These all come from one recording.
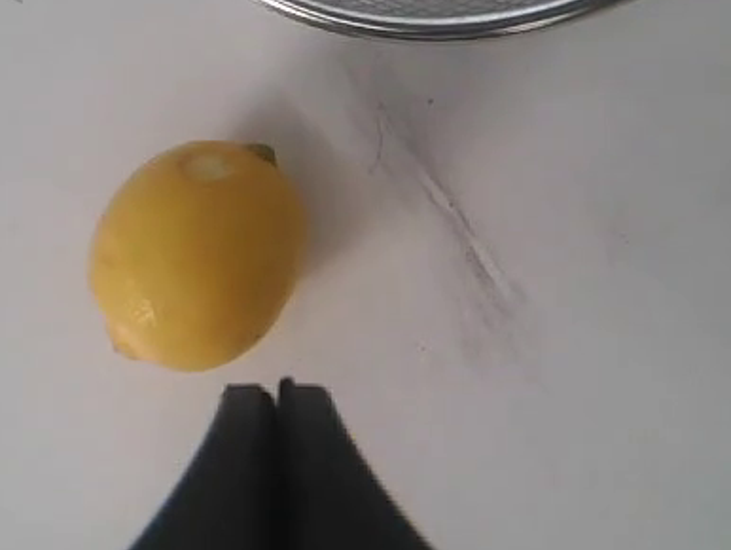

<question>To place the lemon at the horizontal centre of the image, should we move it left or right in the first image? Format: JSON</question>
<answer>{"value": "right"}</answer>
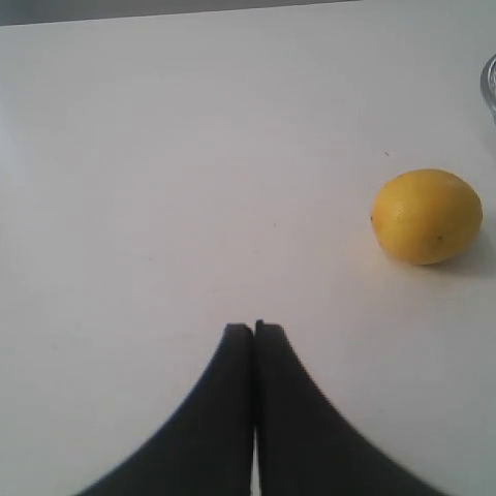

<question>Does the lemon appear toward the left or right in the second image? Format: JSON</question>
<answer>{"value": "right"}</answer>
